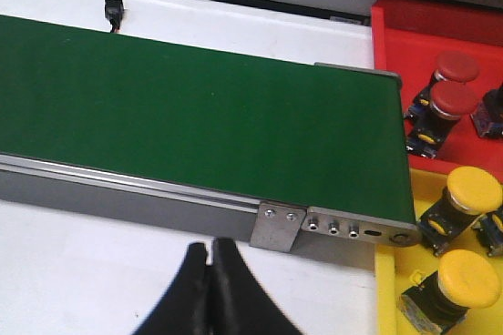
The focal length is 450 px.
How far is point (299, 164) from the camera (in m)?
0.34
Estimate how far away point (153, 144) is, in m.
0.34
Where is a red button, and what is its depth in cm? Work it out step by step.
Pixel: (459, 67)
Edge pixels: (437, 66), (478, 66)
Span in the image = 478 − 437 = 41 px
Real span ≈ 3.5 cm
Distance = focal length × real span ÷ span in the image = 450 × 3.5 ÷ 41 = 38.4 cm
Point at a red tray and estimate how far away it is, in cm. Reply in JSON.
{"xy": [413, 31], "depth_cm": 54.5}
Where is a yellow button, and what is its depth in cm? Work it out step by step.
Pixel: (469, 282)
Edge pixels: (469, 251), (469, 307)
Span in the image = 307 − 251 = 56 px
Real span ≈ 3.5 cm
Distance = focal length × real span ÷ span in the image = 450 × 3.5 ÷ 56 = 28.1 cm
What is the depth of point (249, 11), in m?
0.56
